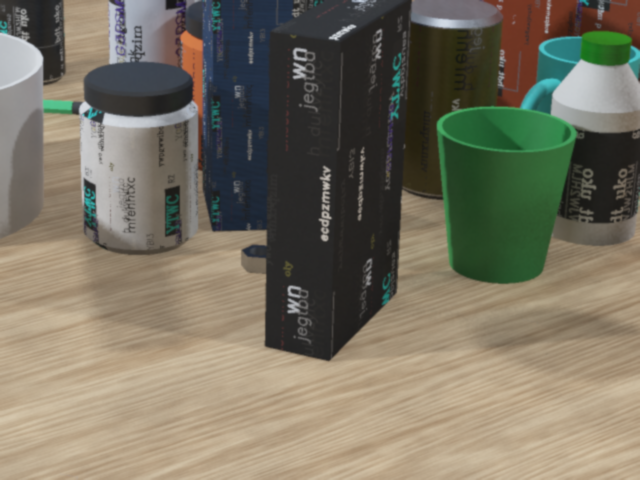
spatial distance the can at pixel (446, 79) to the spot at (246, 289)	0.207 meters
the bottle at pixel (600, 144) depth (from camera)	1.014 meters
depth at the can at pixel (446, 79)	1.068 meters
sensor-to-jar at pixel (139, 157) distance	0.976 meters
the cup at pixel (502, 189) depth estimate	0.950 meters
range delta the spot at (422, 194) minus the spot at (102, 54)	-0.286 meters
